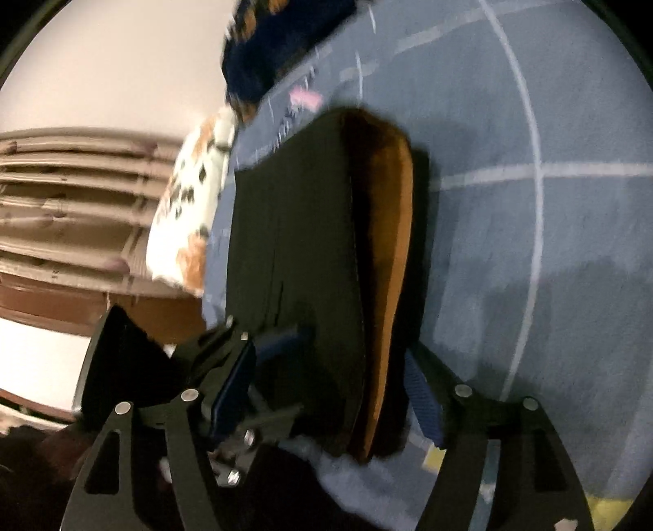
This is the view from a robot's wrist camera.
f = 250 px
Which of the two, point 161,222 or point 490,168, is further from the camera?
(1) point 490,168 (2) point 161,222
Answer: (2)
farther from camera: point 456,143 or point 192,299?
(1) point 456,143 (2) point 192,299
Answer: (2)
Of the two, point 195,218 and point 496,281, which one is farther back?
(1) point 496,281 (2) point 195,218
Answer: (2)
What's the length of the vector from point 490,168 to point 533,194?
(1) 0.5 cm (2) 0.3 cm (3) 2.3 cm (4) 1.1 cm
Answer: (3)
